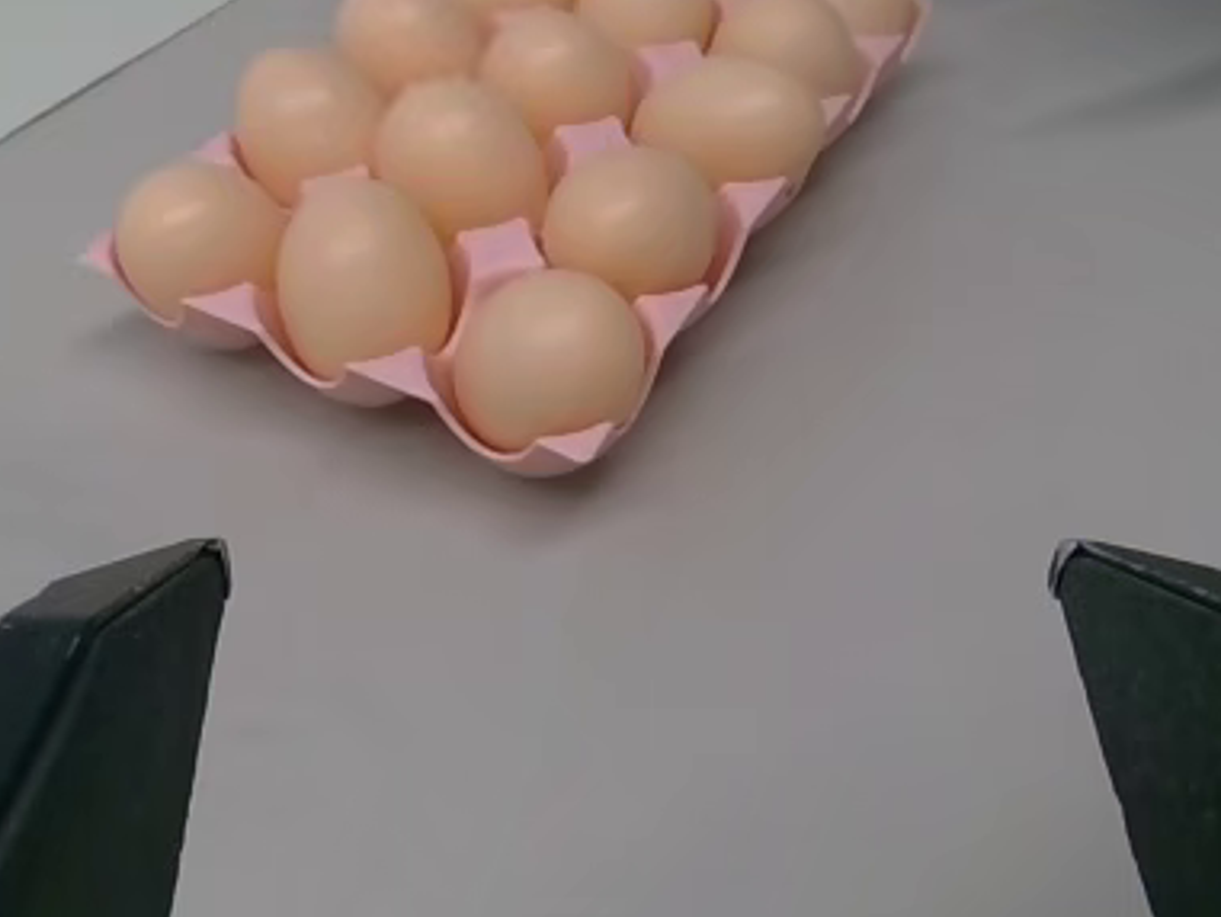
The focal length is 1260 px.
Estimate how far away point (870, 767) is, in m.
0.227
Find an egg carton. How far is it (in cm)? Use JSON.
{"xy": [225, 319], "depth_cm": 28.0}
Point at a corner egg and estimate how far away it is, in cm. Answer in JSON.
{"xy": [748, 123], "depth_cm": 29.7}
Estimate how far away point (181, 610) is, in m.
0.089
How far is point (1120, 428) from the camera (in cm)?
28.8
